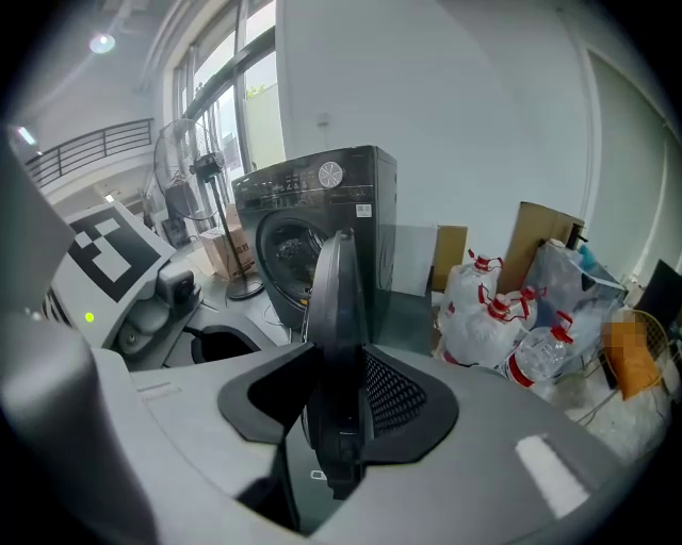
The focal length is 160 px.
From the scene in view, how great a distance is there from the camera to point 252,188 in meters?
0.497

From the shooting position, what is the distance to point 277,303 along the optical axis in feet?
2.754

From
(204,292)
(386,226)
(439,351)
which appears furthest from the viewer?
(204,292)

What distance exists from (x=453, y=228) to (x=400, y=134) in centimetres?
66.7

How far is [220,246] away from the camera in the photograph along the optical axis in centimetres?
123.0

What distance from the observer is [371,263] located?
1.525ft

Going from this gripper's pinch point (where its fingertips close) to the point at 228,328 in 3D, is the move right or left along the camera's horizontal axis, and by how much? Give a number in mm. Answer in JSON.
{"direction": "left", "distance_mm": 86}

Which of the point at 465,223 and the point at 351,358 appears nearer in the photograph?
the point at 351,358

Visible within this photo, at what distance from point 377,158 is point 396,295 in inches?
36.07

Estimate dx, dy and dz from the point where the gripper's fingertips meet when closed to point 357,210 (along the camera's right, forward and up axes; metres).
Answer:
(0.046, 0.291, 0.203)

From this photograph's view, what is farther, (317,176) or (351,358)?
(317,176)

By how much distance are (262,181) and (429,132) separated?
3.125ft

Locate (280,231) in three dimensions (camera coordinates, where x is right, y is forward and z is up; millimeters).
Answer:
(-227, 566, 138)

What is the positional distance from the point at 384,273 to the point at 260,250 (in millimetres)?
543

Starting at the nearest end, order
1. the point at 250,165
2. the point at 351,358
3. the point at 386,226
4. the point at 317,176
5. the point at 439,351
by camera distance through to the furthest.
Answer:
the point at 351,358 → the point at 317,176 → the point at 386,226 → the point at 439,351 → the point at 250,165

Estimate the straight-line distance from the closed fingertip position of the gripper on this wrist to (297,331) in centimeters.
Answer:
90.4

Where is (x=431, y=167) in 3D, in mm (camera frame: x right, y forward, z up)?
(533, 804, 609)

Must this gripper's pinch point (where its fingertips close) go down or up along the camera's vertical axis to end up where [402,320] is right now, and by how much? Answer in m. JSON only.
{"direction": "down", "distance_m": 0.261}

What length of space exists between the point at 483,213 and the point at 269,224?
118.9 cm

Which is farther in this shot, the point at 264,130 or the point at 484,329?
the point at 264,130

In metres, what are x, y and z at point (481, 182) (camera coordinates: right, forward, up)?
(0.825, 0.711, 0.513)

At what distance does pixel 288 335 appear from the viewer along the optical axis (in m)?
0.888

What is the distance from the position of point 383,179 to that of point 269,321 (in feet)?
3.381

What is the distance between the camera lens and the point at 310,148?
1.031 m

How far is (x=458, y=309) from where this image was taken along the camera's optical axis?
0.563 metres

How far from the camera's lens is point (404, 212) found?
100.8 cm

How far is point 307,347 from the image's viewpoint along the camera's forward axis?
0.305ft
